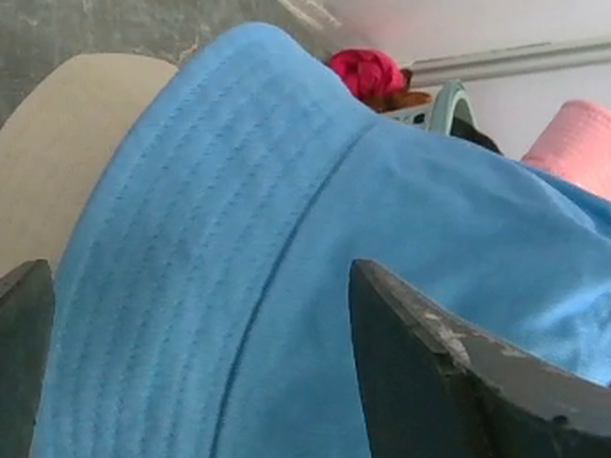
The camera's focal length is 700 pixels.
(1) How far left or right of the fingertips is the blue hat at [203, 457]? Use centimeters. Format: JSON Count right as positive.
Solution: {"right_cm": 0.1}
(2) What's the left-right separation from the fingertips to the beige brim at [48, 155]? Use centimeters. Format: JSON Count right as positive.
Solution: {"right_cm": -4.7}
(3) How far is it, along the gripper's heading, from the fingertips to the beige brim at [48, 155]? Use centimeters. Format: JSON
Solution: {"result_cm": 6.6}
